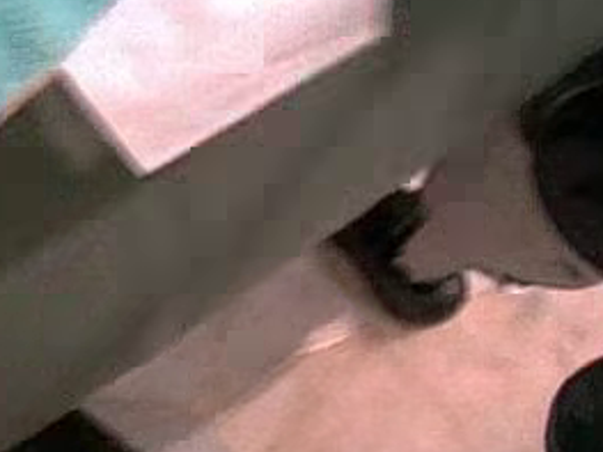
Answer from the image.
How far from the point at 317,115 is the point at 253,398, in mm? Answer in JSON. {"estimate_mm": 487}
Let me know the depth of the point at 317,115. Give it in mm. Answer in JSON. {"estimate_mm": 209}
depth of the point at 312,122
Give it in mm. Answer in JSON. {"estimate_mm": 209}
